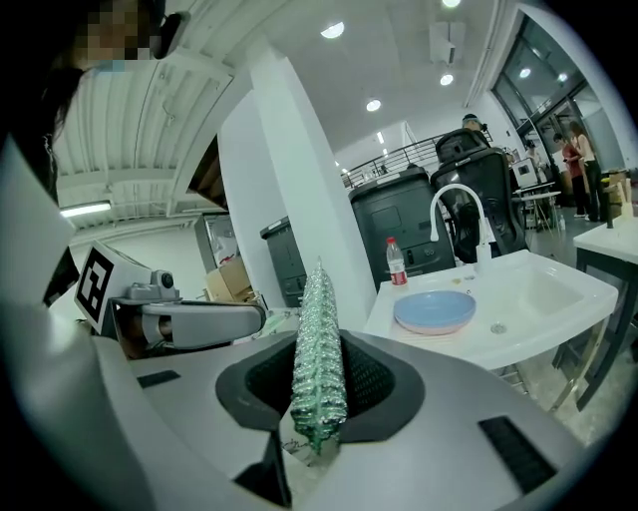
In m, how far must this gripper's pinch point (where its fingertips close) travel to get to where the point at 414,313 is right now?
0.45

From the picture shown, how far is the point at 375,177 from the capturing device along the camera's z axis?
0.78m

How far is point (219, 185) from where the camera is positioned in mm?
2196

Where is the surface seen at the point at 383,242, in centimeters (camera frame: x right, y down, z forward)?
(36.9, -8.5, 85.8)

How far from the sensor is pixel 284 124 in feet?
1.78

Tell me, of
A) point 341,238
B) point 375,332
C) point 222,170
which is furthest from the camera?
point 222,170

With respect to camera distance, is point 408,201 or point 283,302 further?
point 283,302

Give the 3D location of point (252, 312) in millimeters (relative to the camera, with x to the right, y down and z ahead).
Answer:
(-59, 49, 119)

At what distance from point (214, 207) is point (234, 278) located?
2.45 metres

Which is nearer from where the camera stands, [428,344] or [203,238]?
[428,344]

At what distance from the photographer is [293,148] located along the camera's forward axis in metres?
0.55

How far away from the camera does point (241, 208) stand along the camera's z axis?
48.71 inches

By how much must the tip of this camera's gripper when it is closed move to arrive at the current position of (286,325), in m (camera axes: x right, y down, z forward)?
(-0.142, 0.244, 0.494)

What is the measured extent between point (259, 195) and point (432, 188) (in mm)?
1377

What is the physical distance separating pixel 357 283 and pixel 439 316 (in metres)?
0.29

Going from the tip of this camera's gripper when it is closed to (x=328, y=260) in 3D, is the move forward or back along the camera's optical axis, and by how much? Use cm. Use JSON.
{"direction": "forward", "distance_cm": 47.8}

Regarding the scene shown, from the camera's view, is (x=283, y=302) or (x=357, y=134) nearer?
(x=283, y=302)

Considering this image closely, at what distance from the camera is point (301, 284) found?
1.15 meters

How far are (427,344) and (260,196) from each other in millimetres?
1527

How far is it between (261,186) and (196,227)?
4.802ft

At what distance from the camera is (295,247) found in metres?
1.10

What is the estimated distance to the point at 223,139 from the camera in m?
1.16

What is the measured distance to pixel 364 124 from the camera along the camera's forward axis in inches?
165.25

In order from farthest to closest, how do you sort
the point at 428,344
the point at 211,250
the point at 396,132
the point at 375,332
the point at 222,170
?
the point at 396,132 → the point at 211,250 → the point at 222,170 → the point at 375,332 → the point at 428,344

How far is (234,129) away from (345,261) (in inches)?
68.18

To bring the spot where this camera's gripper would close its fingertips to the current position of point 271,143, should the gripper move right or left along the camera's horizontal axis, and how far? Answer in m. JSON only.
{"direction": "left", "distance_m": 0.230}

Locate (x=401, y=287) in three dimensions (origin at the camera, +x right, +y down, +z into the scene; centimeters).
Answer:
(32.3, 12.8, 56.2)
